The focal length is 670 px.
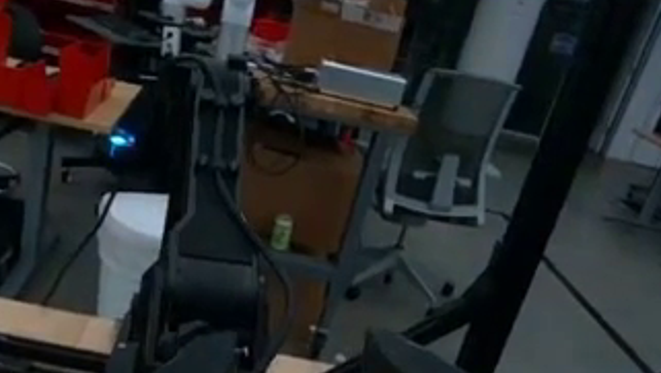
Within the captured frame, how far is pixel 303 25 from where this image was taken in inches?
98.75

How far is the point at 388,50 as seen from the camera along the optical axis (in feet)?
8.49

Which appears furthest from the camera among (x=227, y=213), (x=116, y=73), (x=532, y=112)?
(x=532, y=112)

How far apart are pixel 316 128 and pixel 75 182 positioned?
1.53 m

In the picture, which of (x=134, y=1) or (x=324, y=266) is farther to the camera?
(x=134, y=1)

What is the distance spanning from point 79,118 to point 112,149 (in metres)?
1.15

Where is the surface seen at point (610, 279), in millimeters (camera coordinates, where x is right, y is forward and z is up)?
(1746, 4399, -595)

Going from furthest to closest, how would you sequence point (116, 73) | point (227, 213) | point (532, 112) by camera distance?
point (532, 112) > point (116, 73) > point (227, 213)

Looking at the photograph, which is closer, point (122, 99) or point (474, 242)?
point (122, 99)

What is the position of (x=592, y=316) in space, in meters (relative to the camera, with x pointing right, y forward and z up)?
(1.400, 3.748, -0.710)

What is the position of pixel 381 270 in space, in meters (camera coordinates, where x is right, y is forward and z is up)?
(0.244, 3.334, -0.422)

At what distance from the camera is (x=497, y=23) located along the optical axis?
212.26 inches

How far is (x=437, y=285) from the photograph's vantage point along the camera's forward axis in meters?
3.50

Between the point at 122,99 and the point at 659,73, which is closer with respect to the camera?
the point at 122,99

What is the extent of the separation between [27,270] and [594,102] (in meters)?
2.38

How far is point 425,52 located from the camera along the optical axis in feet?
18.24

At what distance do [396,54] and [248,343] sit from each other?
2284mm

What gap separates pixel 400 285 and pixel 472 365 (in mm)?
2674

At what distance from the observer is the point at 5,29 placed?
2.08 m

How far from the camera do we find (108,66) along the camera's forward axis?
2335 mm

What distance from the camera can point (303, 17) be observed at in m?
2.50

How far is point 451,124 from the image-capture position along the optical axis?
3.17 metres

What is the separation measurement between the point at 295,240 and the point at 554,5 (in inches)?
153.34
